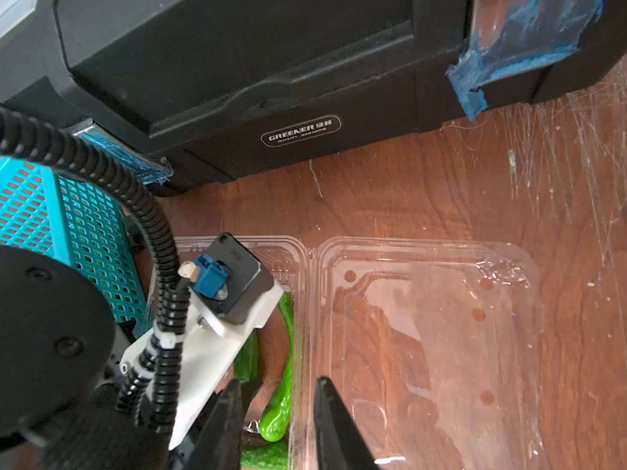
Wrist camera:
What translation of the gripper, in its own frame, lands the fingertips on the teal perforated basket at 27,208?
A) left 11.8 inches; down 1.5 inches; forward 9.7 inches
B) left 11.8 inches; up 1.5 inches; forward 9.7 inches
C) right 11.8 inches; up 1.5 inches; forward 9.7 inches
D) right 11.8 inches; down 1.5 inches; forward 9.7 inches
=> A
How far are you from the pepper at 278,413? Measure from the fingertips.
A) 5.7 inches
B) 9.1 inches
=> A
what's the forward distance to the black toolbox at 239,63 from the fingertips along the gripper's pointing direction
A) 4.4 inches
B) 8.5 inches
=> A
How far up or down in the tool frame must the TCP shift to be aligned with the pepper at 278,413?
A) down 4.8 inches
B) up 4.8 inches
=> A
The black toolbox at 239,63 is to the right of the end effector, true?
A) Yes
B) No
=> B
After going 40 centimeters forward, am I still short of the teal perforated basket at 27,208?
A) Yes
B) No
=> B
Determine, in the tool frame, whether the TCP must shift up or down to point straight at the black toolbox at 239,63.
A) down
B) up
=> B
